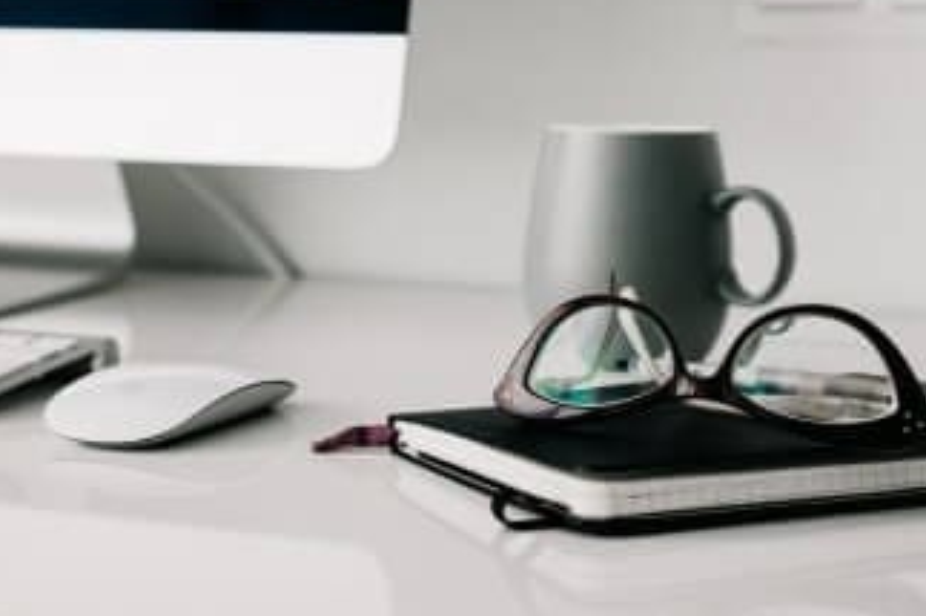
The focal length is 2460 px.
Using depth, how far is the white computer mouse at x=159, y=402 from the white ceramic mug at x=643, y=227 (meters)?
0.23 meters
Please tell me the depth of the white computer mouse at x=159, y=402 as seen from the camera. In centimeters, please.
89 centimeters
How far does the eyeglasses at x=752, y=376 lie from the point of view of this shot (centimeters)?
83 centimeters
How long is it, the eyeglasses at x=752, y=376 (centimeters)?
14 centimeters
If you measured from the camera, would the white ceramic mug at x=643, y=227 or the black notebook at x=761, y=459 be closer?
the black notebook
